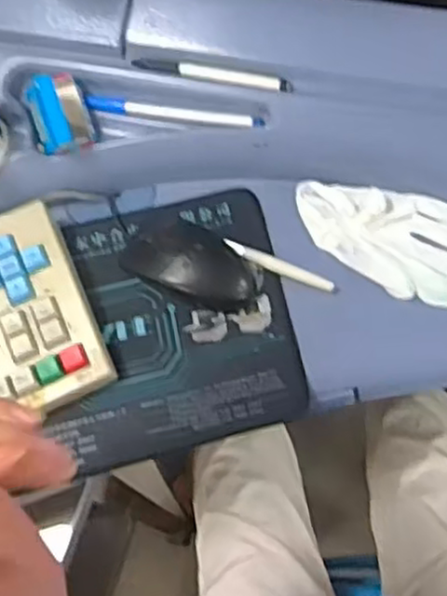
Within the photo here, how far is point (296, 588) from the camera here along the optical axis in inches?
26.87

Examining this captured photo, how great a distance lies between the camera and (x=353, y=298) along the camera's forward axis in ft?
1.82

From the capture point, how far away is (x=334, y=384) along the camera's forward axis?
0.55 metres

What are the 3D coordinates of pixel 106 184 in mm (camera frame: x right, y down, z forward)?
(-99, -97, 607)

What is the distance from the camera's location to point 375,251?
559 mm

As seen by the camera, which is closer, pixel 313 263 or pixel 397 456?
pixel 313 263

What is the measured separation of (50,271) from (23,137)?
122 mm

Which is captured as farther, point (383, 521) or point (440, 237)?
point (383, 521)

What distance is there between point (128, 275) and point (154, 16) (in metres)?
0.21

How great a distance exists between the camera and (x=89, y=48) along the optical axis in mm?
581

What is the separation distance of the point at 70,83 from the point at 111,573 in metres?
0.53

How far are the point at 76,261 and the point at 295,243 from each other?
0.594ft

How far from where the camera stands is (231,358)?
54.4cm

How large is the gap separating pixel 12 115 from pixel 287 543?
0.47m

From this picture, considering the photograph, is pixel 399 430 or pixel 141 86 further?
pixel 399 430

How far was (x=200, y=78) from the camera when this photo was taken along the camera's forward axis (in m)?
0.57

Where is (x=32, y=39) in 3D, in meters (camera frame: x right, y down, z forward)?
(-0.157, -0.213, 0.587)

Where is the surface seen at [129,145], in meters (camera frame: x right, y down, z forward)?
(-0.077, -0.126, 0.584)

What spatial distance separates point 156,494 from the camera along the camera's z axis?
1.24 metres

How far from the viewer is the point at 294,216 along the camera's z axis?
0.58 m

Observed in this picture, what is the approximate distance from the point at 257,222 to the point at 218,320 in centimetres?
9.3
